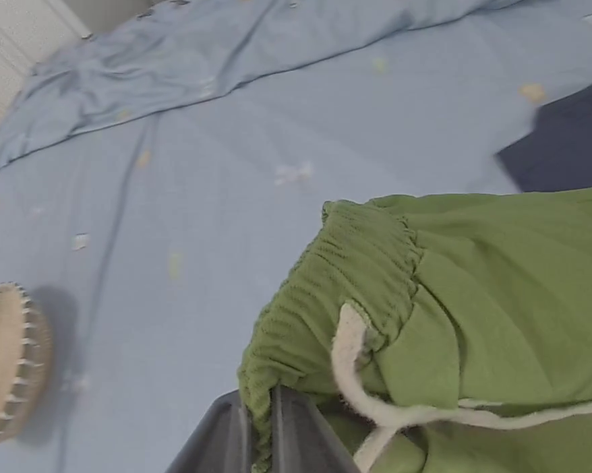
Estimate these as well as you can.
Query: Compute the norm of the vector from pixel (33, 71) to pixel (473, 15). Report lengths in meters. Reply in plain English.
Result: From pixel (33, 71) to pixel (473, 15) it is 1.356 m.
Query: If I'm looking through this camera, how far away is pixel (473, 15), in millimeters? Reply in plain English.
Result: The range from the camera to pixel (473, 15) is 480 mm.
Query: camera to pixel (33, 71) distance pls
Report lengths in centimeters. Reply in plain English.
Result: Pixel (33, 71) sits 96.8 cm from the camera.
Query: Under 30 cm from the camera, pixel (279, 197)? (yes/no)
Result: no
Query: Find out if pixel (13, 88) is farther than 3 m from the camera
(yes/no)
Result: no
